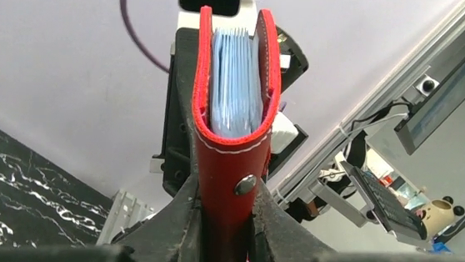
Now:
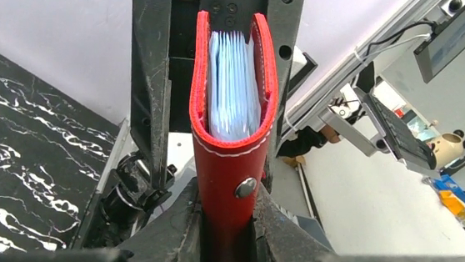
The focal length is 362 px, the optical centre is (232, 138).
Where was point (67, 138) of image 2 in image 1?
[60, 212]
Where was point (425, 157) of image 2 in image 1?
[415, 227]
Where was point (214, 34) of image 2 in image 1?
moved
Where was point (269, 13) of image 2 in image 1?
hidden
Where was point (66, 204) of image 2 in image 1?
out of view
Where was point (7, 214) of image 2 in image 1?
out of view
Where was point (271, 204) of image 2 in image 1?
on the gripper
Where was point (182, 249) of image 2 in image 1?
on the gripper
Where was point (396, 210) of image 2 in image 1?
out of view
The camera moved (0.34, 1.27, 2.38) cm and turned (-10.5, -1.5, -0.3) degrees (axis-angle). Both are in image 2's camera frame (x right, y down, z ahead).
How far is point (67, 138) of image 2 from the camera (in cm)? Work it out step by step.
Same point in image 1: (60, 212)
Lens distortion: small
Corrected for the turn = (60, 212) rotated by (10.5, 1.5, 0.3) degrees = (75, 143)
Parallax in x = 75 - 67 = 8 px, too small to triangulate
Depth by eye ≈ 67.1 cm
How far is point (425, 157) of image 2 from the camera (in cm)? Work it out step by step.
Same point in image 1: (415, 227)
Lens distortion: small
Corrected for the turn = (415, 227) rotated by (10.5, 1.5, 0.3) degrees = (421, 161)
Parallax in x = 421 - 425 = -4 px, too small to triangulate
Depth by eye ≈ 89.6 cm
